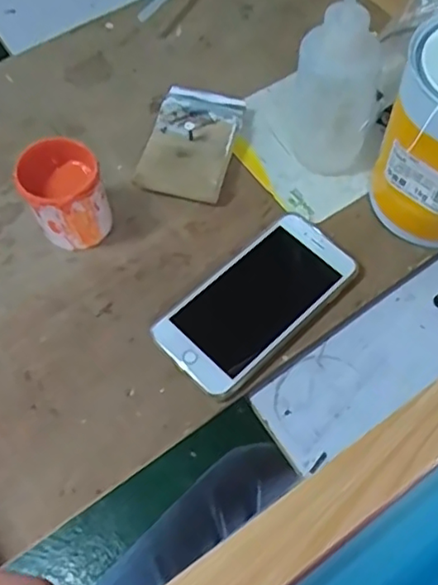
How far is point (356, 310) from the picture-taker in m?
0.464

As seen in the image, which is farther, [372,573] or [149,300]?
[149,300]

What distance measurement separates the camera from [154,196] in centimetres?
51.6

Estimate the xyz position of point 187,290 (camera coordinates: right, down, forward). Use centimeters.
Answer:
(-2.4, -0.2, 46.7)

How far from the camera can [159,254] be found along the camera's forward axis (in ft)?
1.600

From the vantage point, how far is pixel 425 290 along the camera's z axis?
0.474 metres

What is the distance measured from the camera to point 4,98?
1.905ft

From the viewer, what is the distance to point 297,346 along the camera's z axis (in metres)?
0.448

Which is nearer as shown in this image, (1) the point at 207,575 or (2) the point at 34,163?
(1) the point at 207,575

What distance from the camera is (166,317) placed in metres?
0.453

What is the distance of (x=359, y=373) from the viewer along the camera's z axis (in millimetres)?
450

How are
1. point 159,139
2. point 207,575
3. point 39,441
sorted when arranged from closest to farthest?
point 207,575
point 39,441
point 159,139

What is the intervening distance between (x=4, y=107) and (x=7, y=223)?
133 millimetres

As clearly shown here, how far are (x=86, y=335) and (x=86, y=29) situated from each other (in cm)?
32.7

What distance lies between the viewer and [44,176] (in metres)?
0.466

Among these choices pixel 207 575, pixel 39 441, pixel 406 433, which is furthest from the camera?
pixel 39 441

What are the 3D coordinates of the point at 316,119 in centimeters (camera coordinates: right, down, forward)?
(7.9, -13.9, 48.7)

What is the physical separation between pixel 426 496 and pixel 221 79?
1.484 feet

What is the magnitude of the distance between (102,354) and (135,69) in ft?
0.999

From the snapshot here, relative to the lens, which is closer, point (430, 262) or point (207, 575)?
point (207, 575)

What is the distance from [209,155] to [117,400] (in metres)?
0.222

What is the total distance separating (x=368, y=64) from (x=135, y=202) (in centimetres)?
21.2

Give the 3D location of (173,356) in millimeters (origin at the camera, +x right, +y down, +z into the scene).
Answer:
(-32, 46, 439)
